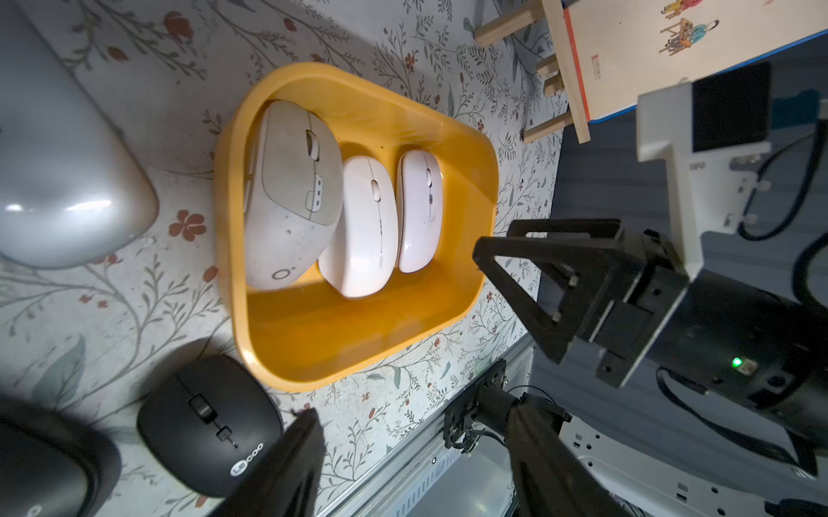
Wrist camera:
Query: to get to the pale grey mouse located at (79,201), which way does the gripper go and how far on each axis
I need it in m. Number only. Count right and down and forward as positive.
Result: (-0.134, -0.055, +0.051)
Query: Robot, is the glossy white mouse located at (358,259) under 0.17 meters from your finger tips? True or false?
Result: True
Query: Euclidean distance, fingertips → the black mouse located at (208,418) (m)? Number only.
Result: 0.143
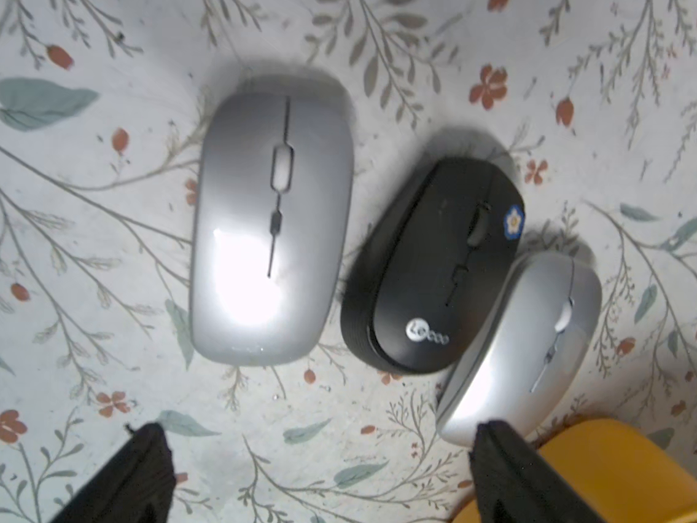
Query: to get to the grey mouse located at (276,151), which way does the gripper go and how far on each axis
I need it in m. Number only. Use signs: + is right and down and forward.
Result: (-0.014, -0.040, +0.073)
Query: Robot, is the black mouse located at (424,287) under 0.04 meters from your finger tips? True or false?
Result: False
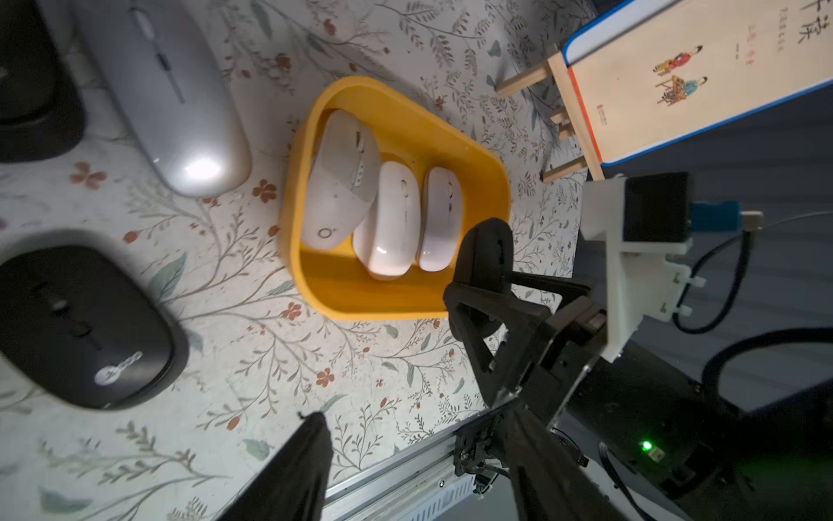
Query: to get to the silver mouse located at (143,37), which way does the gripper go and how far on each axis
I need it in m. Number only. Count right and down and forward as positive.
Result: (-0.145, -0.117, +0.127)
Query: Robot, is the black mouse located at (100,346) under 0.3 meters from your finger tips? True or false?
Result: True
